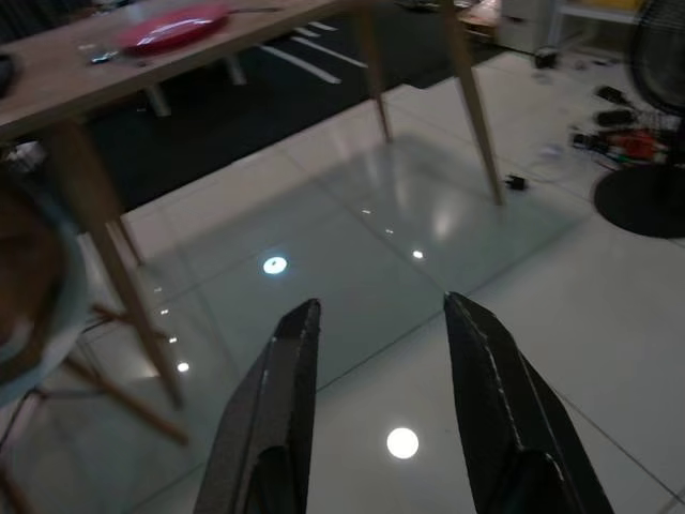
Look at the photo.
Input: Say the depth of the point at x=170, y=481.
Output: Close to 88.4 centimeters.
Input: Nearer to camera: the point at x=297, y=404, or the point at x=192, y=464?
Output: The point at x=297, y=404, I think.
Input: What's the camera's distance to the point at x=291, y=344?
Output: 9.1 centimeters or so.
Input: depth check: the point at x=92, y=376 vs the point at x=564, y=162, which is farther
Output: I think the point at x=564, y=162.
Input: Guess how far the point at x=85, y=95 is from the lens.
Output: I'd estimate 62.2 centimeters.
